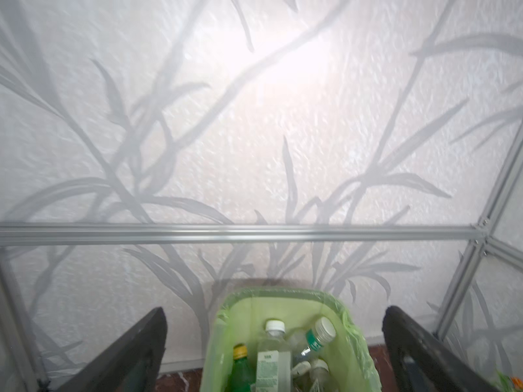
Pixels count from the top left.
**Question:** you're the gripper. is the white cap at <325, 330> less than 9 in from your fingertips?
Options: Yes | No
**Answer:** No

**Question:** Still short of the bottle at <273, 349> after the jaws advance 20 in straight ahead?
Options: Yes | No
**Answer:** No

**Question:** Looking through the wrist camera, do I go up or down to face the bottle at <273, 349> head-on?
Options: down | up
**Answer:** down

